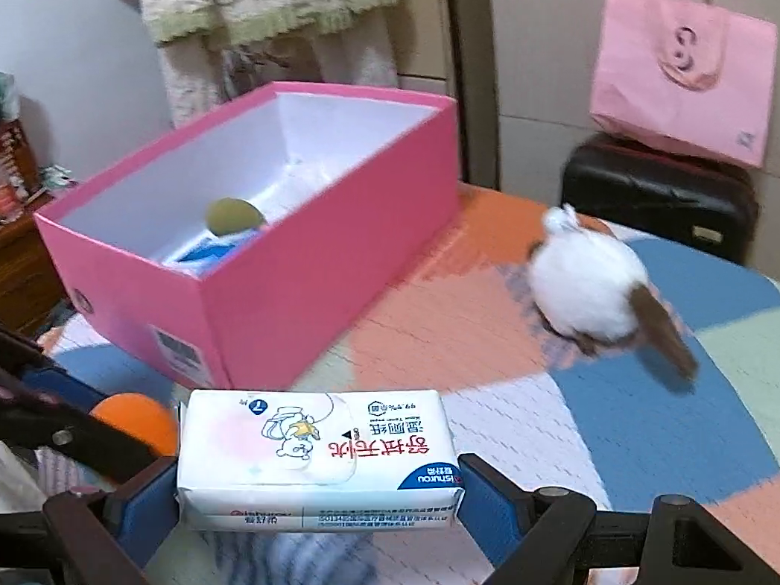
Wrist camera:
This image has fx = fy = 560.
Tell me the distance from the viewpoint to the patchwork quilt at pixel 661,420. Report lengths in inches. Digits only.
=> 10.9
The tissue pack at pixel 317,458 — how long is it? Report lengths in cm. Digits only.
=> 7.0
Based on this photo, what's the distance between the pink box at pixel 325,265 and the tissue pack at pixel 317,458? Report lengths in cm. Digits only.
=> 21.8
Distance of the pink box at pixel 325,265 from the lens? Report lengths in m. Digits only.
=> 0.339
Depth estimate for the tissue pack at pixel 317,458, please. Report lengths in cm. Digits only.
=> 13.5
